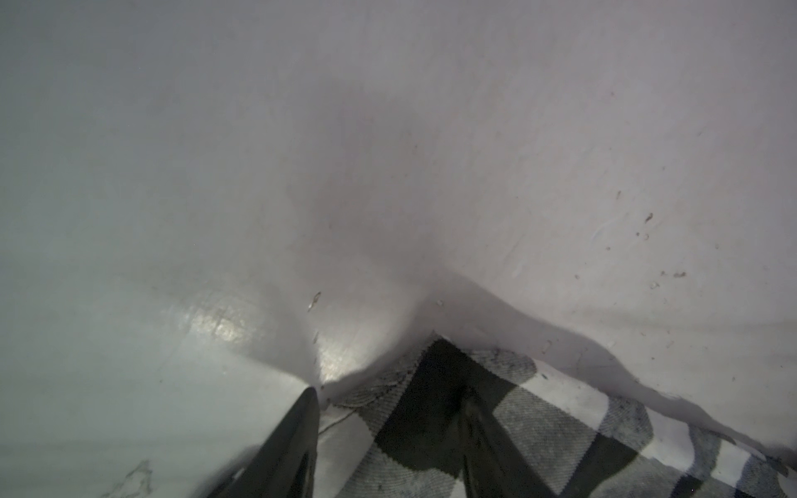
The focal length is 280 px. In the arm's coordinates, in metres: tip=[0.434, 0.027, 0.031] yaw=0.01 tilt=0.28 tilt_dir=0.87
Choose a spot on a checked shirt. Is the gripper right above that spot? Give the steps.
Checked shirt: at (561, 424)
Where the gripper would land: (387, 392)
Error right in the picture ≈ 0.071 m
Error up in the picture ≈ -0.023 m
Picture right, in the arm's axes = (cos(yaw), sin(yaw)) = (cos(0.01), sin(0.01)) = (1.000, 0.010)
Picture up, in the arm's axes = (-sin(yaw), cos(yaw)) = (-0.010, 1.000)
Move = error right × picture right + error up × picture up = 0.071 × (1.000, 0.010) + (-0.023) × (-0.010, 1.000) = (0.071, -0.022) m
New position = tip + move = (0.434, 0.027) + (0.071, -0.022) = (0.505, 0.005) m
Distance to move = √(0.071² + (-0.022)²) = 0.074 m
Lined up (within 0.02 m)? 0.074 ≥ 0.02, so no
